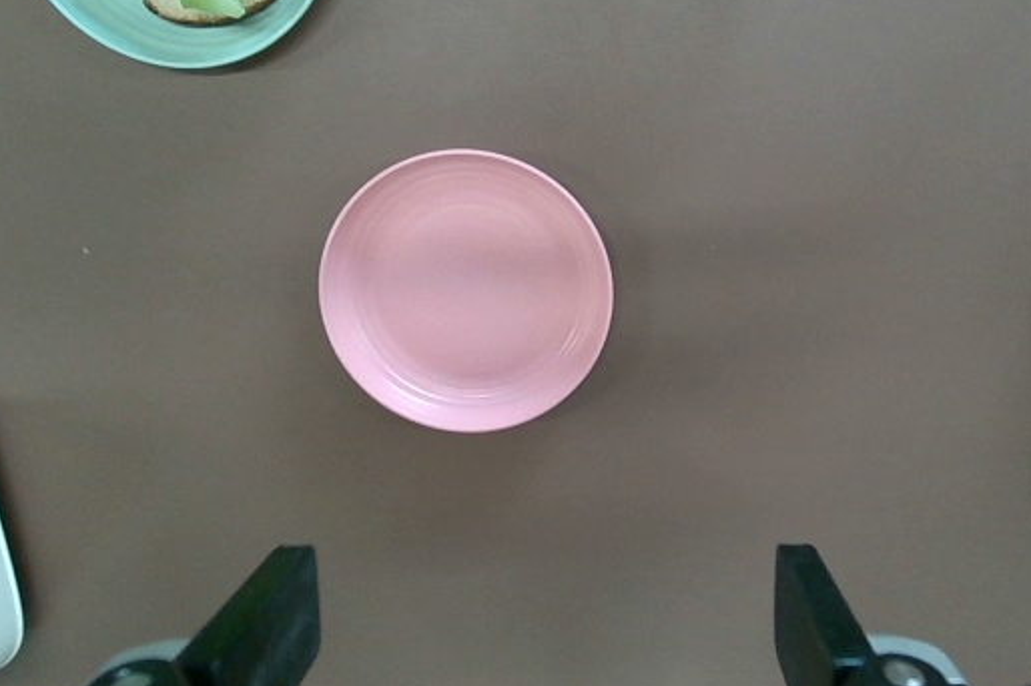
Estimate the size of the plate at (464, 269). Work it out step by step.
Real span ≈ 19.8 cm
Opposite edges: (319, 291), (612, 291)
Span in pixels = 612 - 319 = 293 px
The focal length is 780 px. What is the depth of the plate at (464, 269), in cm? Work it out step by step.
Depth = focal length * real span / span in pixels = 780 * 19.8 / 293 = 52.7 cm
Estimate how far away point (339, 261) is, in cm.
52.8
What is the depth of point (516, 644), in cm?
61.9
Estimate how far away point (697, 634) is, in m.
0.622
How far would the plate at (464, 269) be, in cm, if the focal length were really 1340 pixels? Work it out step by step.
Depth = focal length * real span / span in pixels = 1340 * 19.8 / 293 = 90.6 cm
